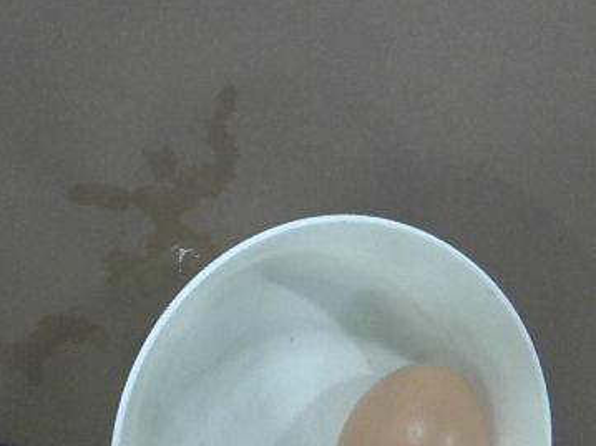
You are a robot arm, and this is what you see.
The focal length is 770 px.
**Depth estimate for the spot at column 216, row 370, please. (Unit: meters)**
0.229

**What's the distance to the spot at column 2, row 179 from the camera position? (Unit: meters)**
0.214

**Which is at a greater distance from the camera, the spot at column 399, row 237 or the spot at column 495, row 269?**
spot at column 495, row 269

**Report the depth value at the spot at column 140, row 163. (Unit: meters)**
0.227

